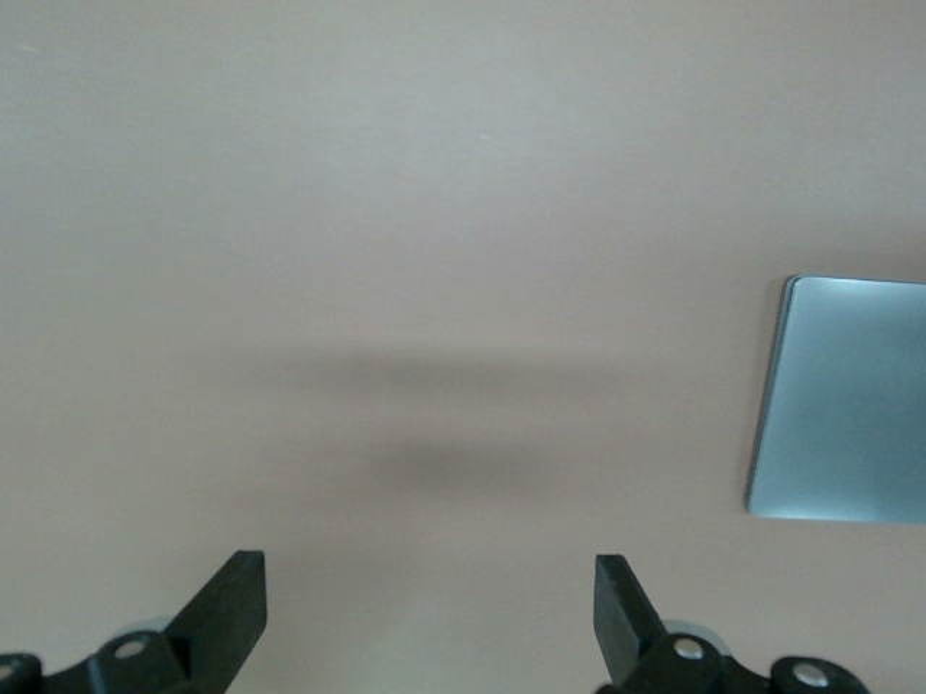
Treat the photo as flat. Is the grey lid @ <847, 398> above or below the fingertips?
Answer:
In the photo, the grey lid @ <847, 398> is above the fingertips.
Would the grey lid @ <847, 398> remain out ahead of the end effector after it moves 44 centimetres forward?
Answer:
No.
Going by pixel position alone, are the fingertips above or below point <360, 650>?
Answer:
The fingertips appear above point <360, 650> in the picture.
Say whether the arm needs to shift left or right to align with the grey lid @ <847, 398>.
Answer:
With the gripper as reference, the grey lid @ <847, 398> sits to the right.
